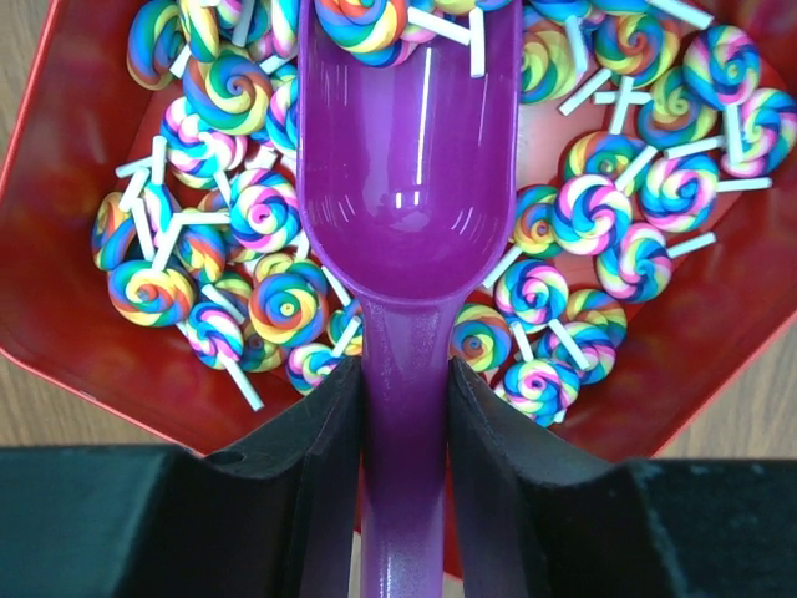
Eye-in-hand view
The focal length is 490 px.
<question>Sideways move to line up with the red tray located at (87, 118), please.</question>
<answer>left: 3.4 inches</answer>
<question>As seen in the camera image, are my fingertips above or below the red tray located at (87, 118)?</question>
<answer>below</answer>
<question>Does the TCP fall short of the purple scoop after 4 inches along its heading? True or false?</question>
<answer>false</answer>
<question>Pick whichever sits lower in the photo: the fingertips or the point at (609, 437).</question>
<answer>the point at (609, 437)</answer>
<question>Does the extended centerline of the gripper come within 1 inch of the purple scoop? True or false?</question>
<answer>false</answer>
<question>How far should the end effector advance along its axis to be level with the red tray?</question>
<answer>1.6 inches</answer>
